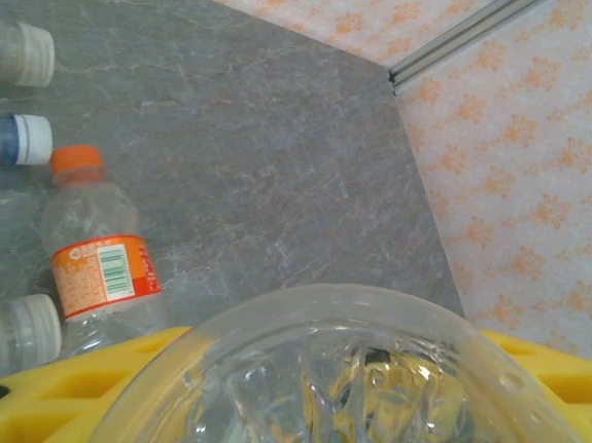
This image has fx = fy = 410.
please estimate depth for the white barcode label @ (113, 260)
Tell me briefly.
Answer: The white barcode label @ (113, 260) appears at a camera distance of 9.6in.
